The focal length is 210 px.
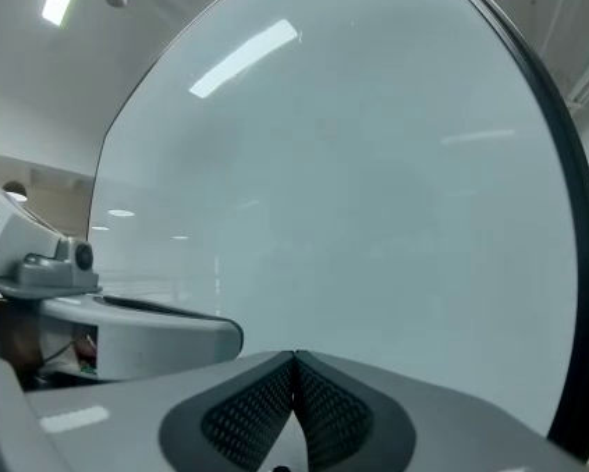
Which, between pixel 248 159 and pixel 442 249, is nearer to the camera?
pixel 442 249

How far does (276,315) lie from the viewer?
0.19 m

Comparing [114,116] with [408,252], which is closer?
[408,252]

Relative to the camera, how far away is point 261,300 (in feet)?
0.65

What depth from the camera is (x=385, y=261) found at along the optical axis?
0.489 feet

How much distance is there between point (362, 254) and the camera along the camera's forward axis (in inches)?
6.18

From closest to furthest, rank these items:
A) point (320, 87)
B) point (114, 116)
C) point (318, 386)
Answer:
1. point (318, 386)
2. point (320, 87)
3. point (114, 116)

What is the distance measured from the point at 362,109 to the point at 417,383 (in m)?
0.19

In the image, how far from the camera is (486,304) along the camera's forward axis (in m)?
0.11

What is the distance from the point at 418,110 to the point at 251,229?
0.599 ft

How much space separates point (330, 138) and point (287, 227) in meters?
0.09

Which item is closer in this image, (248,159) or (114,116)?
(248,159)

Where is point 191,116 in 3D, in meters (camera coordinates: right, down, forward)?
(-0.154, -0.182, 0.278)

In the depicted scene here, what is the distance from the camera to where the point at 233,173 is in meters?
0.23

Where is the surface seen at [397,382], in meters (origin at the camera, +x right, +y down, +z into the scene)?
(0.037, 0.052, 0.061)

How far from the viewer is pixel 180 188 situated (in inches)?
10.73

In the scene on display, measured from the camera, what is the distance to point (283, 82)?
20.5 cm

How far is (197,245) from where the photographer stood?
0.24 meters

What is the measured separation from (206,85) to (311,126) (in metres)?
0.21

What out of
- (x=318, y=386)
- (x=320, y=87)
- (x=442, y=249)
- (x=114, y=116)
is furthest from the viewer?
(x=114, y=116)

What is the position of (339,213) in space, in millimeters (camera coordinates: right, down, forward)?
(36, -18, 168)

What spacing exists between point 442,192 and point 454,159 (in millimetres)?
28

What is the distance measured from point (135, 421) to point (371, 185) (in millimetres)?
183
